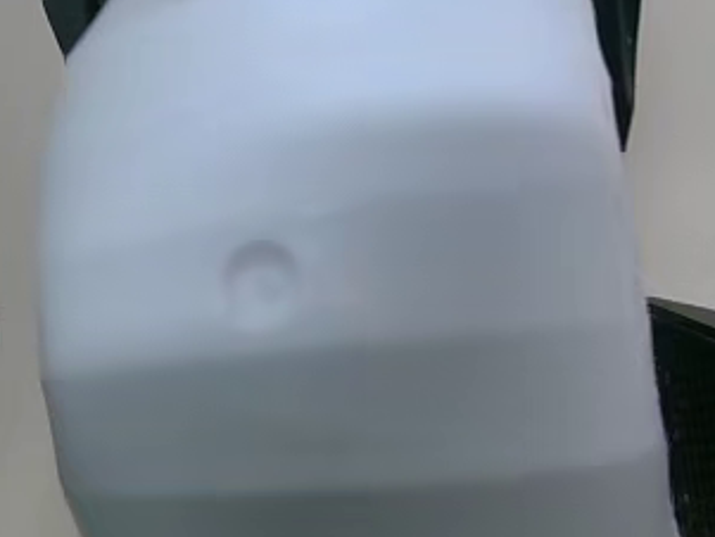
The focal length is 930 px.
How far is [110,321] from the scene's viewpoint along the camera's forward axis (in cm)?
6.6

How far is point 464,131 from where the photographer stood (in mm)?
70

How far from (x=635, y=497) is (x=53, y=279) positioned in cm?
4.7

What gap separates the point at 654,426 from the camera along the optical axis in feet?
0.247

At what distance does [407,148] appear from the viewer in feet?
0.222

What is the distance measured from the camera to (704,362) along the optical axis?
0.287 feet

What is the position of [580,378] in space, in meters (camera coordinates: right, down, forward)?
(0.016, 0.008, 0.069)

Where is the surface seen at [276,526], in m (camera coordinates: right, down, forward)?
(-0.006, 0.018, 0.065)

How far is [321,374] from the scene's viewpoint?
0.063 m

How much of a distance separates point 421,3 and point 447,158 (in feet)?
0.046

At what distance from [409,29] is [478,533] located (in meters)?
0.038

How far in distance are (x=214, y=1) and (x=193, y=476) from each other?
39 mm

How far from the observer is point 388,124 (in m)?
0.068

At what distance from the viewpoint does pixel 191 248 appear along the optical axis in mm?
66

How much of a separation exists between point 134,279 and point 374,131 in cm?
2.0

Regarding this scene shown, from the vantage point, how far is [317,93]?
0.225ft

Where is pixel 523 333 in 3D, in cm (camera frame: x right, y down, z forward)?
(1.2, 0.5, 6.8)
